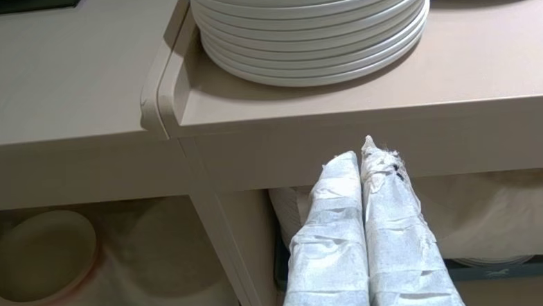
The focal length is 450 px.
From where the picture was taken, the point at column 266, row 225 is about 71.9 centimeters away.
For the point at column 233, row 103 versus the point at column 478, row 224, the deeper object is the point at column 478, row 224.
Of the point at column 441, row 107 and the point at column 190, row 24, the one in front from the camera's view is the point at column 441, row 107.
